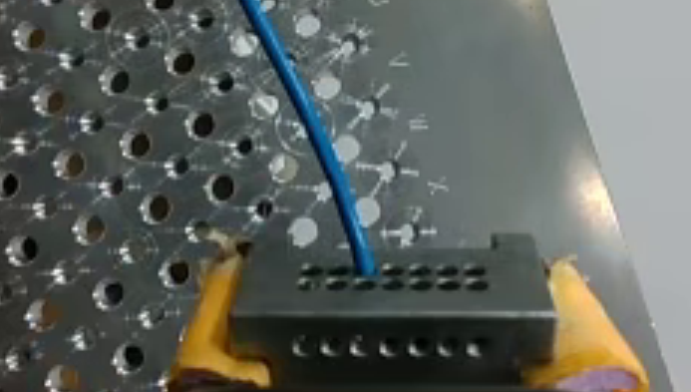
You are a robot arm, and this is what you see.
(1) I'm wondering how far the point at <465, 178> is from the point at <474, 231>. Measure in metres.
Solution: Just about 0.016 m.
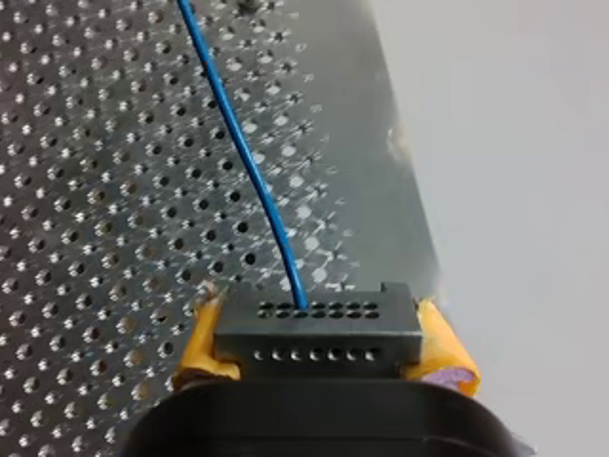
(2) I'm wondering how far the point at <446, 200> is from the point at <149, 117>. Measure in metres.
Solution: Just about 0.192 m.
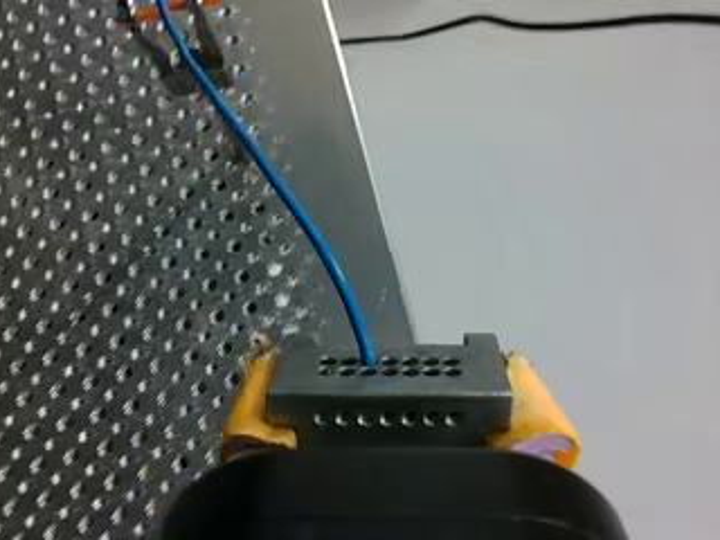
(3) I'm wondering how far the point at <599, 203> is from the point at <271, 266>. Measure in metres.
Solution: Just about 0.207 m.
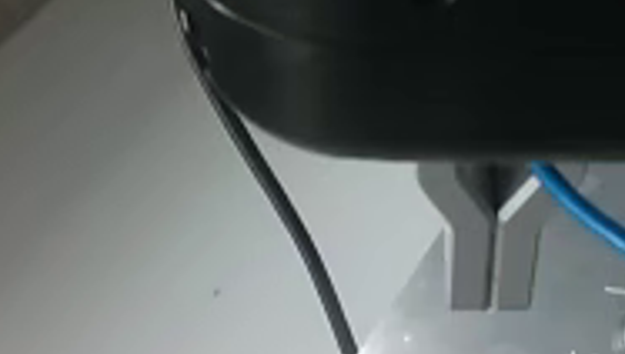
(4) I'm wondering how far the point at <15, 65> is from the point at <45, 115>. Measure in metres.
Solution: Just about 0.326 m.
